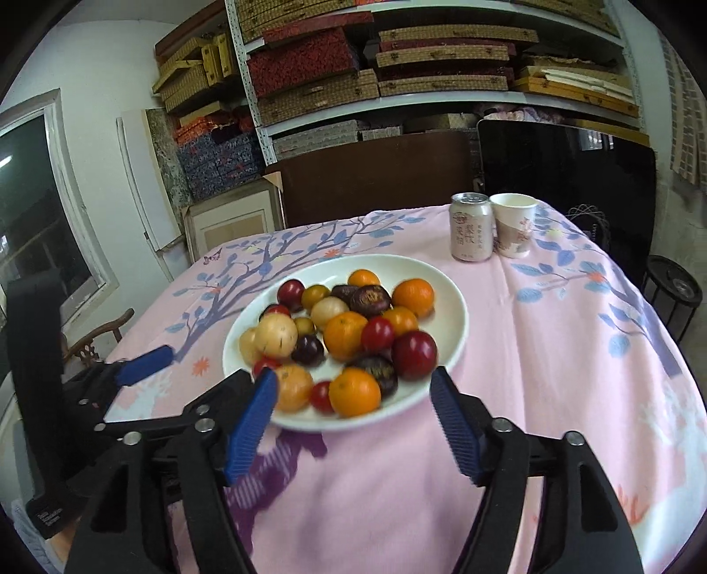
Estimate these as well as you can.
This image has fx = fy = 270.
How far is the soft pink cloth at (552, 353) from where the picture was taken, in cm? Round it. Approximately 20 centimetres.
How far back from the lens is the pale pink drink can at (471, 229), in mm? Approximately 337 millimetres.
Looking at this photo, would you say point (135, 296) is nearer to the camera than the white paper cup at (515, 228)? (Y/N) N.
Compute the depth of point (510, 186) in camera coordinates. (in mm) Approximately 851 millimetres.
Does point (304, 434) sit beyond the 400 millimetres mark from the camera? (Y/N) N.
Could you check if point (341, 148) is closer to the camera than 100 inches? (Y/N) Y.
